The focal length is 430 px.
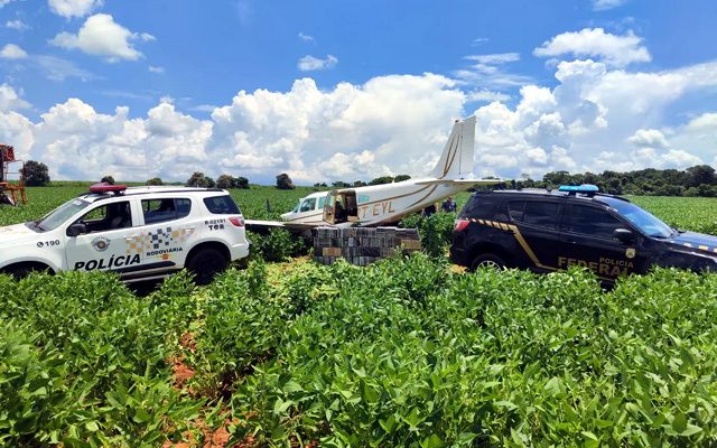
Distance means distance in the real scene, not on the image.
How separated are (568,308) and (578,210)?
14.2 feet

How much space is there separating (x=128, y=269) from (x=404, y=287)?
596cm

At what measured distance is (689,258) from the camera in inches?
278

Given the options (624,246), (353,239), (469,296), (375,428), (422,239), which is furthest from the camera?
(422,239)

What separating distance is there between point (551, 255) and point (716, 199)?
264ft

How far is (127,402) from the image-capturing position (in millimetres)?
2348

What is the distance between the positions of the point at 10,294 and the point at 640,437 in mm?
5966

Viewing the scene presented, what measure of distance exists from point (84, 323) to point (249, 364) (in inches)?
57.5

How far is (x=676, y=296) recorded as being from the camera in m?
4.34

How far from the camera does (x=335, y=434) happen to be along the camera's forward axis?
7.07ft

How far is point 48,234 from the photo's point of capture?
7.73 m

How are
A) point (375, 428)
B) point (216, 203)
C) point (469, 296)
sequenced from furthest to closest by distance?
point (216, 203) > point (469, 296) > point (375, 428)

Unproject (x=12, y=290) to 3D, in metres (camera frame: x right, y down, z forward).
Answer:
(-4.04, 0.78, 4.98)

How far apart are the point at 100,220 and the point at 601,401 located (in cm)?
935

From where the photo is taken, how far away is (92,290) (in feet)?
17.2

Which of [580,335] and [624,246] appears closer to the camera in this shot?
[580,335]

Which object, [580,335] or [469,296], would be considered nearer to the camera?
[580,335]

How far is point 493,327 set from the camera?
3605mm

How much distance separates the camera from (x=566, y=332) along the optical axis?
3287 mm

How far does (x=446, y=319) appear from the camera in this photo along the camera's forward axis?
3.91m

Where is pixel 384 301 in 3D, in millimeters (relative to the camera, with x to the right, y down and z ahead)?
(264, 781, 4281)

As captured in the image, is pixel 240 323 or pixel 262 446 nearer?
pixel 262 446

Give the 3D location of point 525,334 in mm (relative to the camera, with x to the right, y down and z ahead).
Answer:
(1285, 847, 3273)
